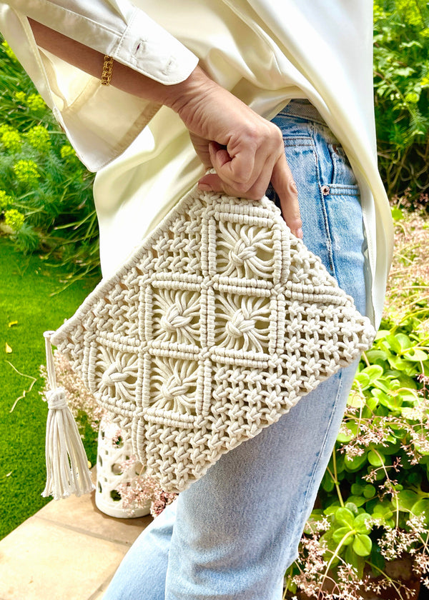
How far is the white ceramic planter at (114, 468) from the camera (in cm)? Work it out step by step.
Opposite edges: (115, 424), (114, 517)
Actual size ≈ 29.7 cm
Size in the image = √((115 - 114)² + (517 - 424)²) = 93 px
Focal length ≈ 530 px
Distance = focal length · actual size / size in the image = 530 · 29.7 / 93 = 169.3 cm
